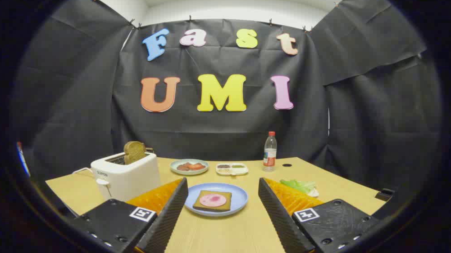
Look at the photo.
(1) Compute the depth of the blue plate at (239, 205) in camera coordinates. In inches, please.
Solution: Roughly 14.2 inches from the viewpoint.
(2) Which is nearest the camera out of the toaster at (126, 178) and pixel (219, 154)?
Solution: Pretty sure it's the toaster at (126, 178).
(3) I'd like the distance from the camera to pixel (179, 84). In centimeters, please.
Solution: Depth: 101.5 centimeters.
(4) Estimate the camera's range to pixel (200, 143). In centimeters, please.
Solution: I'd estimate 101.8 centimeters.
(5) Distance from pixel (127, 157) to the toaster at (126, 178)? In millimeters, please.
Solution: The distance is about 115 millimeters.
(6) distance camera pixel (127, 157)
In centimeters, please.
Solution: Maybe 33.4 centimeters.
